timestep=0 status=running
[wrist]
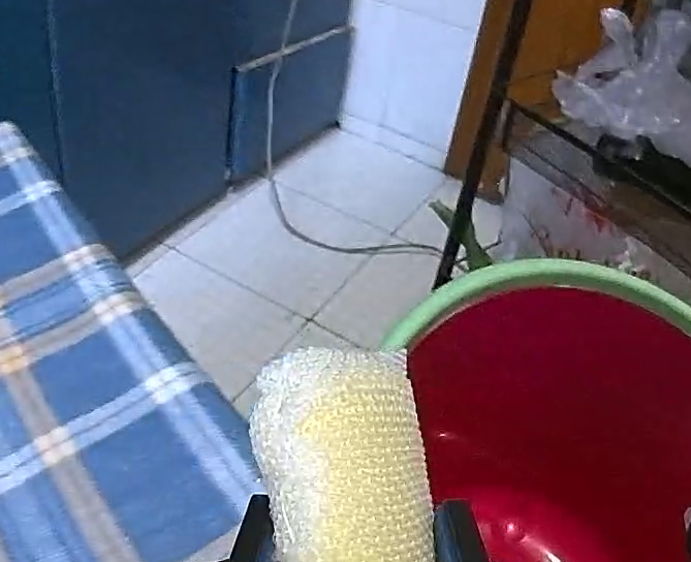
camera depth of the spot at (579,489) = 43 cm
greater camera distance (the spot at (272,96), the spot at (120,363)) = The spot at (272,96)
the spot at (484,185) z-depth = 134 cm
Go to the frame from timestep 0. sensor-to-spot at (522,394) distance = 39 cm
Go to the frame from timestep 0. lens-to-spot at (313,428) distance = 11 cm
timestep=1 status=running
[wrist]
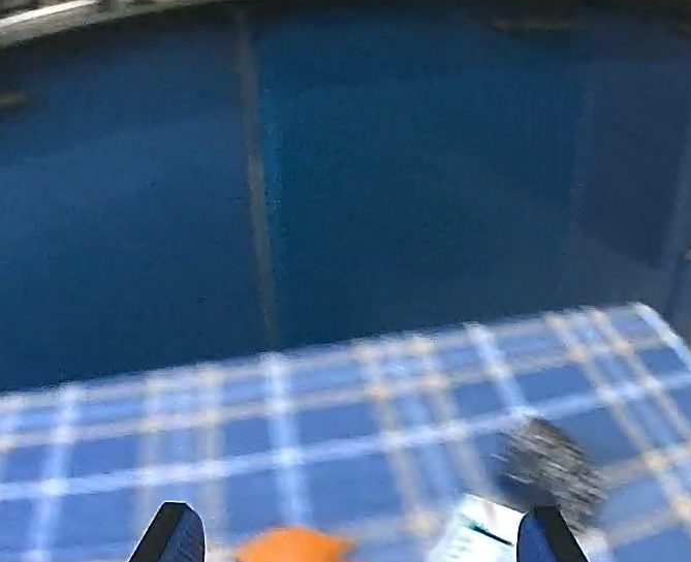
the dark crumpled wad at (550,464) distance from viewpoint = 31 cm
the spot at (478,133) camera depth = 74 cm
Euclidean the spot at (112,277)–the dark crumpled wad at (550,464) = 45 cm
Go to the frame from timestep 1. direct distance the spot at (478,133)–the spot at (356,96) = 18 cm
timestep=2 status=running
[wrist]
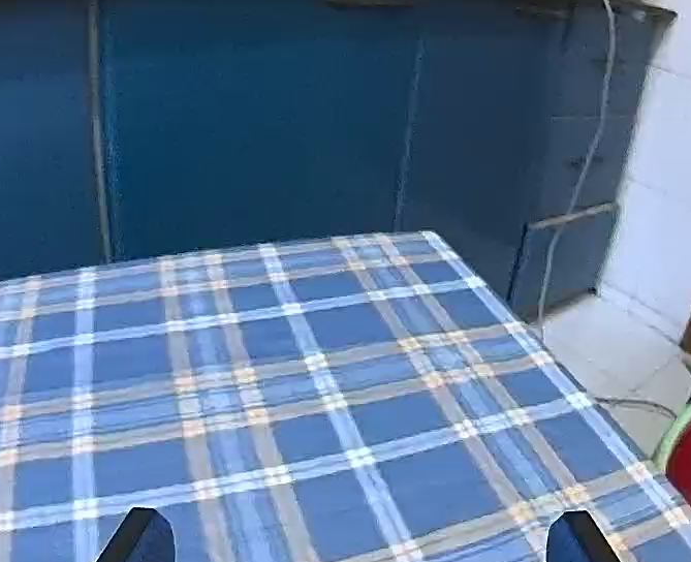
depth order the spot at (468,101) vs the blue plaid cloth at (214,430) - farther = The spot at (468,101)
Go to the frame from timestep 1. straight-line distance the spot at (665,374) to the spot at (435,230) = 40 cm
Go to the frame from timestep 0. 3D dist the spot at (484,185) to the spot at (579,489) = 98 cm
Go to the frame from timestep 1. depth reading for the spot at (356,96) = 64 cm
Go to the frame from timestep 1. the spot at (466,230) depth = 80 cm
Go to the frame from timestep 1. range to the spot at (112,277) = 59 cm
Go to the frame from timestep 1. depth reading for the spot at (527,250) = 88 cm
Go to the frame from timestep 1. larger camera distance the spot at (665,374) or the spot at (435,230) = The spot at (435,230)
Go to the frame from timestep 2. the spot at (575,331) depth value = 148 cm
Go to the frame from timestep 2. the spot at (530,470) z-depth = 34 cm
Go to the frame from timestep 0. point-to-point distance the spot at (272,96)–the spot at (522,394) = 94 cm
